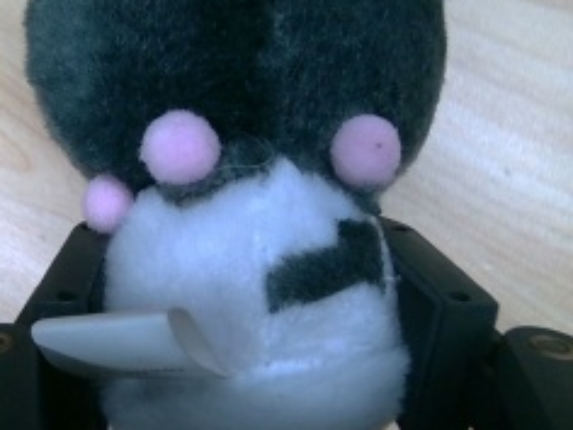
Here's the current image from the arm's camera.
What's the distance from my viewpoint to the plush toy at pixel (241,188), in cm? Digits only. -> 7.4
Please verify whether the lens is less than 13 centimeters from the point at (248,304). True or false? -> true
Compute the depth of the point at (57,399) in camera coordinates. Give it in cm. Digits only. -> 6.9
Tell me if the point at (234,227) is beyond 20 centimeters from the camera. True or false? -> false
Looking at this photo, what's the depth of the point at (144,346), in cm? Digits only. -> 6.4
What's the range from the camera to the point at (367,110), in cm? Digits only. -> 7.7
